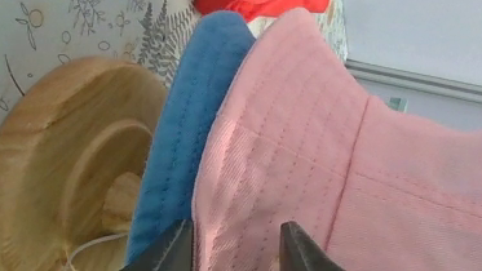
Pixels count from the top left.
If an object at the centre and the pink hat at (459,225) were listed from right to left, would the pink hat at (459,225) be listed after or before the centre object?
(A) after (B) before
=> B
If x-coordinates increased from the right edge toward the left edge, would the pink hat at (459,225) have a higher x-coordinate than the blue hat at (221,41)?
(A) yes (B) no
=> B
